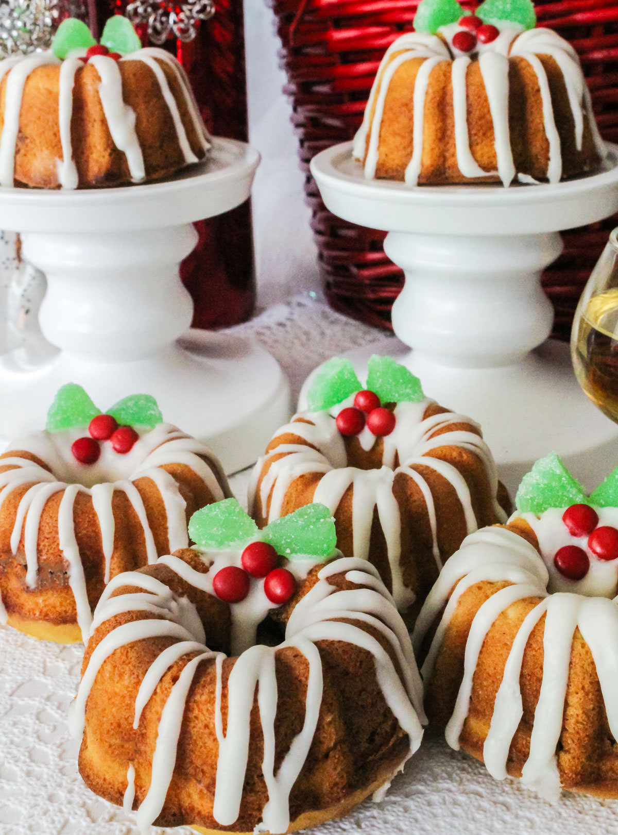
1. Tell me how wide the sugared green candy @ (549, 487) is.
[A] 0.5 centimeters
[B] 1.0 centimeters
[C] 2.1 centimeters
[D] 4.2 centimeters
[C]
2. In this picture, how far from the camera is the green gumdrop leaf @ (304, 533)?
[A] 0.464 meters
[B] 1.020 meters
[A]
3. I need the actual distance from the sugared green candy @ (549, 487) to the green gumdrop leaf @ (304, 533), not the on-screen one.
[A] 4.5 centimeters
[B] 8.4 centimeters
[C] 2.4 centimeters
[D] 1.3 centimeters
[B]
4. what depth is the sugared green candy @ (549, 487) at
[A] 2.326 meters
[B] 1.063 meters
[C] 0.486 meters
[C]
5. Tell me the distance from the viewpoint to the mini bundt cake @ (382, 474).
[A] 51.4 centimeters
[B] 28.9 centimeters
[A]
